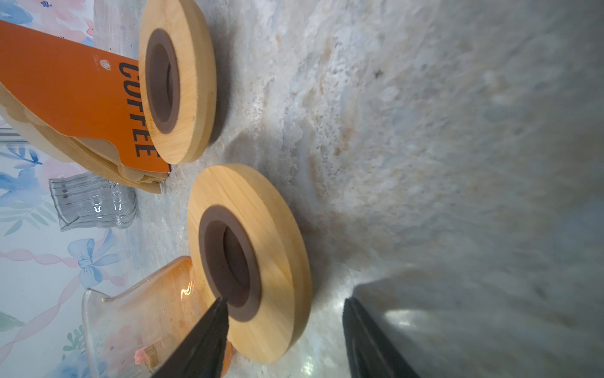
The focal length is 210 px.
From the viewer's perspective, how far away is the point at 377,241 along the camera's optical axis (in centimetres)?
8.4

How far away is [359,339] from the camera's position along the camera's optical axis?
75 mm

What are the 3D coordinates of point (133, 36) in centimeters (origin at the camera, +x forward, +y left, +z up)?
(25.0, 18.0, 16.9)

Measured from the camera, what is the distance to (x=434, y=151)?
67mm

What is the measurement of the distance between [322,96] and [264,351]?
114 millimetres

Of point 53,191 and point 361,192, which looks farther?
point 53,191

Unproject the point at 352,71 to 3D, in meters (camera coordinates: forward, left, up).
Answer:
(0.081, -0.025, 0.042)

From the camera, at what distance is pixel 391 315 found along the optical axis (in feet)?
0.275

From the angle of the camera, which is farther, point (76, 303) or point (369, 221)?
point (76, 303)

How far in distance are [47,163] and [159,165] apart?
0.779m

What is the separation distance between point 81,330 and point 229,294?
2.661ft

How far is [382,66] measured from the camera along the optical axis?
7.3 centimetres

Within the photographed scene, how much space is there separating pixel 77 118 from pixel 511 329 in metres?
0.268

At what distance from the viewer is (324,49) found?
87 millimetres

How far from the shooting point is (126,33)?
26.4 centimetres

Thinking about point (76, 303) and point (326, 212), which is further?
point (76, 303)

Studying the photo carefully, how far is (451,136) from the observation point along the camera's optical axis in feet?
0.208
